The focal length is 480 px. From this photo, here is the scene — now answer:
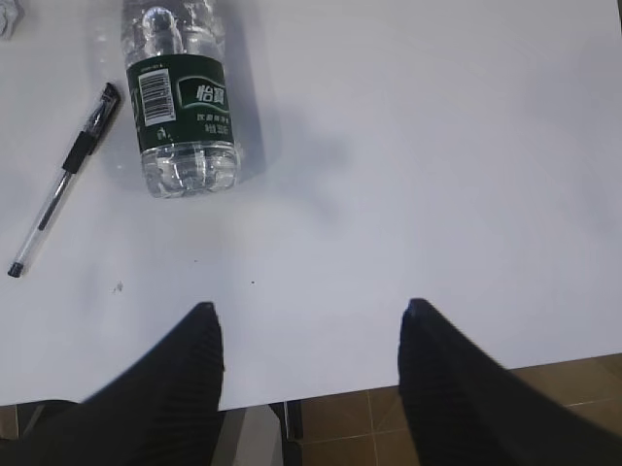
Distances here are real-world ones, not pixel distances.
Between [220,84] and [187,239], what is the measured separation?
11.4cm

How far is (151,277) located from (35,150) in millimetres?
122

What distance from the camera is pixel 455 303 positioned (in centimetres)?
35.2

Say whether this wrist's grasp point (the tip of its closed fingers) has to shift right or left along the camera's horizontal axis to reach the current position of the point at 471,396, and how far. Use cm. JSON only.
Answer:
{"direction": "right", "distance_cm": 2.6}

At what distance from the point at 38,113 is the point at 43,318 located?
5.83 inches

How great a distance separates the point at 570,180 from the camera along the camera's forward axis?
0.353 metres

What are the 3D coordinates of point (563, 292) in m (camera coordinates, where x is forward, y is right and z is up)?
(0.353, 0.184, -0.057)

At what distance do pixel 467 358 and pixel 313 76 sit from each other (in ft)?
0.959

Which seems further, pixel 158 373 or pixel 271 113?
pixel 271 113

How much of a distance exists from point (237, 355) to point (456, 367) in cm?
28.6

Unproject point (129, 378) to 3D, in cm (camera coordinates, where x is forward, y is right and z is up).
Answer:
(8.3, -3.1, -2.8)

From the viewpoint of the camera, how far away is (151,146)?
11.49 inches

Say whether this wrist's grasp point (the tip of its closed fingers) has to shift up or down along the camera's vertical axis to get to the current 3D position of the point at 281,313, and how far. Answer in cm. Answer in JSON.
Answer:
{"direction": "down", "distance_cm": 4.7}

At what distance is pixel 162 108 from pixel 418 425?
24.2 centimetres

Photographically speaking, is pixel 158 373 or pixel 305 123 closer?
pixel 158 373

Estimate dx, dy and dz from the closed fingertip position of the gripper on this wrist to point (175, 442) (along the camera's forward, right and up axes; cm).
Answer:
(-3.9, -2.2, -1.3)

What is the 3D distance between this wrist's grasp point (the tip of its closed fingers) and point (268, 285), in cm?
23.1

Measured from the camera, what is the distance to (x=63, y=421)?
70 mm

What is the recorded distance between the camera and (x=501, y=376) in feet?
0.270

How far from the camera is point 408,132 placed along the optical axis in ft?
1.149

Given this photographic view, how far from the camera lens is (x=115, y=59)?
0.347 metres

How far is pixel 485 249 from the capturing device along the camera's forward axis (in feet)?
1.154

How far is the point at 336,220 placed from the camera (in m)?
0.349

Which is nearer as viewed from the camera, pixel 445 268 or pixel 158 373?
pixel 158 373

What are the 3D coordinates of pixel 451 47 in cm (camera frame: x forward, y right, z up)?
(35.0, 10.1, 12.2)
